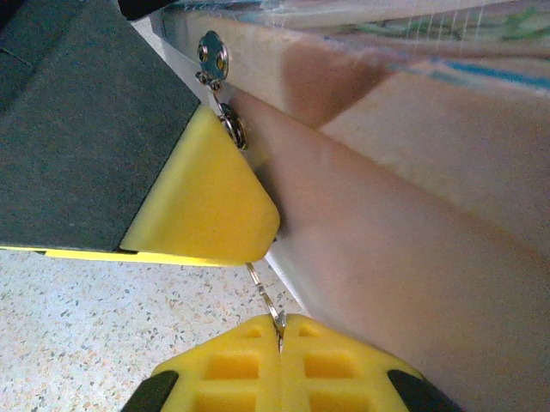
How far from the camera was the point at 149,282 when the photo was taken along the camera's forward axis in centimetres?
22.9

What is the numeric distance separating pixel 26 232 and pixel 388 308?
0.071m

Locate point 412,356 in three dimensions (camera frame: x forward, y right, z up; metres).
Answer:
(0.066, 0.027, -0.029)

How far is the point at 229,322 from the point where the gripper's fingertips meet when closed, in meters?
0.113

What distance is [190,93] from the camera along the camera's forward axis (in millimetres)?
75

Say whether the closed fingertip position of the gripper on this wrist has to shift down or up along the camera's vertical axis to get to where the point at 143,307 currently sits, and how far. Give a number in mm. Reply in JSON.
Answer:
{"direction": "down", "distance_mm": 29}

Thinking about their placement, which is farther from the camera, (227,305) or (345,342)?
(227,305)

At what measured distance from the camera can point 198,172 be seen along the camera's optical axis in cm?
7.4

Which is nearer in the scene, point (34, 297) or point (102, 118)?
point (102, 118)

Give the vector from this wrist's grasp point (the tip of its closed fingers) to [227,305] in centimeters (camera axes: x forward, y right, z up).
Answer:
(11.1, -3.1, -2.4)

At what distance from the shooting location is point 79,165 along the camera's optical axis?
0.215 feet

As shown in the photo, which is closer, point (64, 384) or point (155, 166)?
point (155, 166)

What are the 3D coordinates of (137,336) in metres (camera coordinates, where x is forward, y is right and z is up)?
(0.206, -0.085, -0.078)

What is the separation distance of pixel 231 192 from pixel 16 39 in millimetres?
54

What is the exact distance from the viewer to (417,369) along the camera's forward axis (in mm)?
64

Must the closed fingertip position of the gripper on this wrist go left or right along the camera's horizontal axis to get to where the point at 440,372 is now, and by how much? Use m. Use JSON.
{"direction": "right", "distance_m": 0.028}

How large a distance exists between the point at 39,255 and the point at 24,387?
104 mm

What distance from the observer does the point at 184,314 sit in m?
0.208

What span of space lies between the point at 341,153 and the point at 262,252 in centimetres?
4.0

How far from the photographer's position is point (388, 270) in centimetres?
6.3

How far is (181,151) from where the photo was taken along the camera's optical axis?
0.237 feet

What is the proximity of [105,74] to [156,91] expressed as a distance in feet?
0.034

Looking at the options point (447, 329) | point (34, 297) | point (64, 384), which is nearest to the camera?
point (447, 329)

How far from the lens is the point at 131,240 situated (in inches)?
2.63

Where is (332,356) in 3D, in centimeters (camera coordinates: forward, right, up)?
(7.2, 1.2, -3.2)

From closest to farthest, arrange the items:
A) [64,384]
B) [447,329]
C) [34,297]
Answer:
1. [447,329]
2. [64,384]
3. [34,297]
